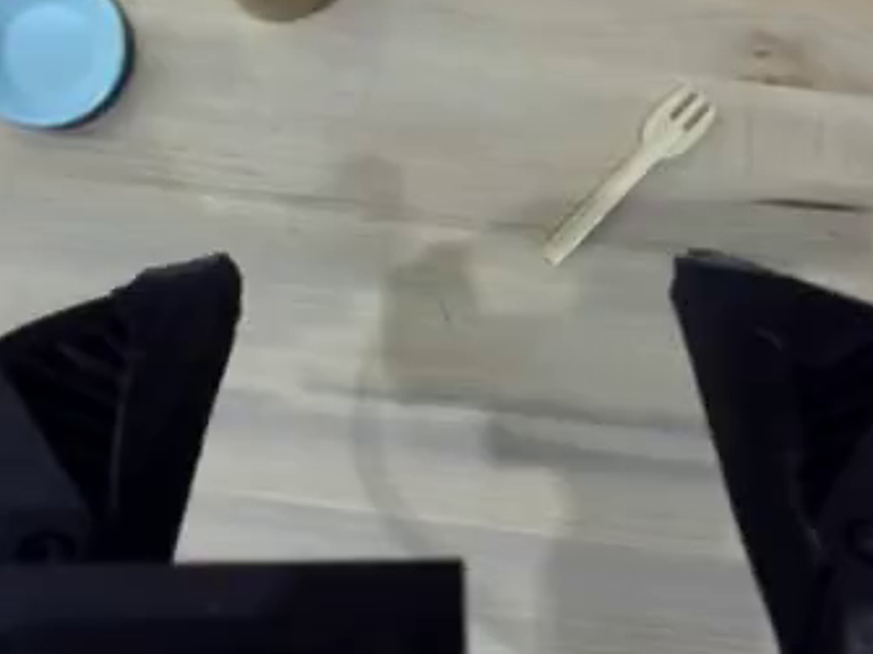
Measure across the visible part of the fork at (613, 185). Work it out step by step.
True span: about 11.4 cm
Edges: (543, 256), (705, 94)
Span in the image = sqrt((705 - 543)^2 + (256 - 94)^2) = 229 px
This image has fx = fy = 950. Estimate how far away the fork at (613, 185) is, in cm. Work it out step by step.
Depth = focal length * true span / span in the image = 950 * 11.4 / 229 = 47.3 cm
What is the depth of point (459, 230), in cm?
47.4
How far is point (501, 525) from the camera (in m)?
0.469
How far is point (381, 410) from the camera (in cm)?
47.1
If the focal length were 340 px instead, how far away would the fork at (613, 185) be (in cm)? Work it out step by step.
Depth = focal length * true span / span in the image = 340 * 11.4 / 229 = 16.9 cm
